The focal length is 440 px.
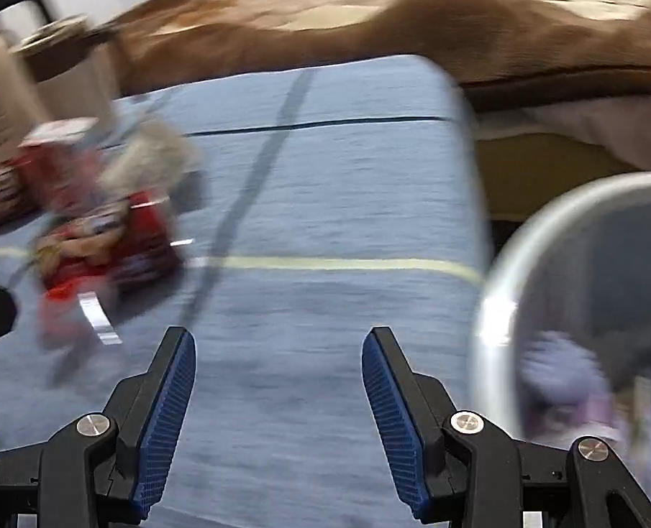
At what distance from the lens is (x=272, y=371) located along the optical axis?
19.3 centimetres

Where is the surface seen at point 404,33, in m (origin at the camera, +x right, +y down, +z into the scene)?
(0.111, -0.299, 0.520)

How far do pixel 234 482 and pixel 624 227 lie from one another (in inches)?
9.90

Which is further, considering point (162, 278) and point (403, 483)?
point (162, 278)

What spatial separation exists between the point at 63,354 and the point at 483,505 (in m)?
0.23

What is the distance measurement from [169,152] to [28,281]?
140 mm

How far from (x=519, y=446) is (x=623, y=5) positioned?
98.6 cm

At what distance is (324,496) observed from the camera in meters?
0.15

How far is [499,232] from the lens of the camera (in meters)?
0.62

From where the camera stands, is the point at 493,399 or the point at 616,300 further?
the point at 616,300

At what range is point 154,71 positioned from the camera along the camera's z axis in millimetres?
600

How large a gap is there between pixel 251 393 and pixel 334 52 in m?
0.48

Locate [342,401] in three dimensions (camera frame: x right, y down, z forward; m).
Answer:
(0.008, 0.057, 0.178)

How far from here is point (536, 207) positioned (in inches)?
22.59

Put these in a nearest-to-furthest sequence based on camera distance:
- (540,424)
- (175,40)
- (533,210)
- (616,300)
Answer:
(540,424) → (616,300) → (533,210) → (175,40)

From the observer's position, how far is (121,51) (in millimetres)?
369

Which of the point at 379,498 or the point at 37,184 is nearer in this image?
the point at 379,498

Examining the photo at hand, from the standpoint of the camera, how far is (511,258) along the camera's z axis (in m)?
0.21

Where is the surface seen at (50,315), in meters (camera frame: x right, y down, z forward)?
(-0.136, 0.028, 0.190)

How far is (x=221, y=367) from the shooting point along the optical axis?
0.650 feet

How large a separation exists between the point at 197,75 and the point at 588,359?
601mm

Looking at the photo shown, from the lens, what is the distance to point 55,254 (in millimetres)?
209

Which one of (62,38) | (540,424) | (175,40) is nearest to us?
(540,424)
